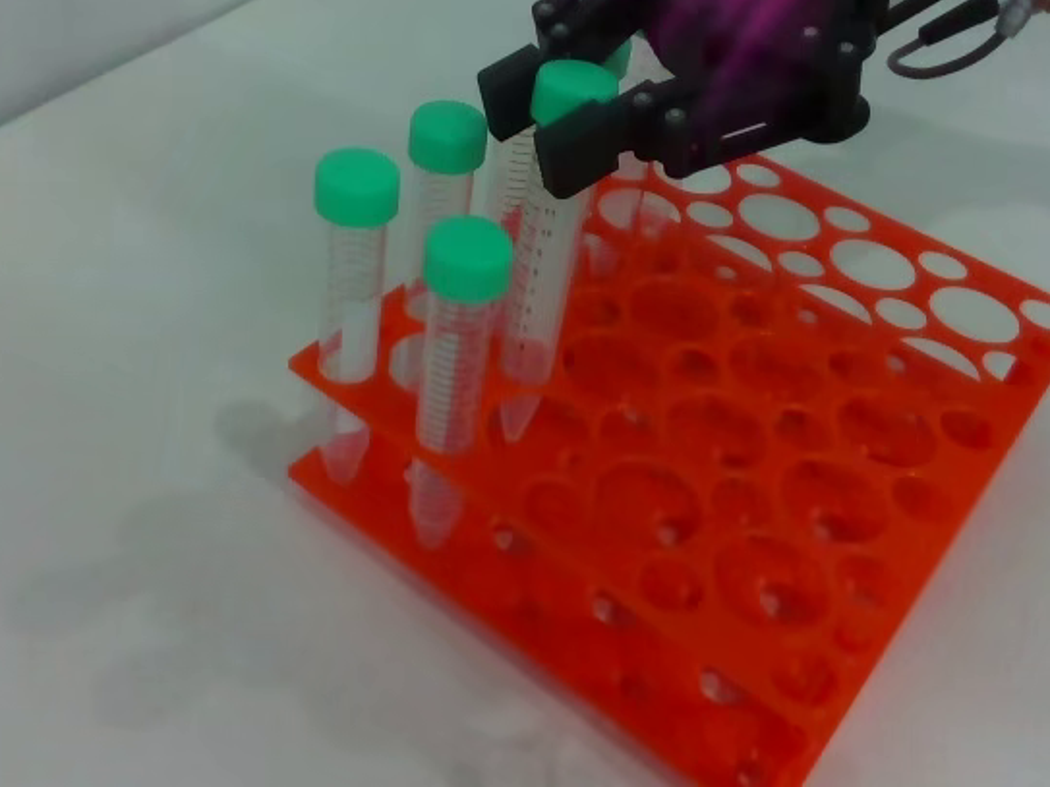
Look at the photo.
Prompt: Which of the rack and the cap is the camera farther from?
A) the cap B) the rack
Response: B)

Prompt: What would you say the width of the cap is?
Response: 19 mm.

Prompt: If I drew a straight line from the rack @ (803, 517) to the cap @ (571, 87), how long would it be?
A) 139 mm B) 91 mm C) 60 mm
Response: A)

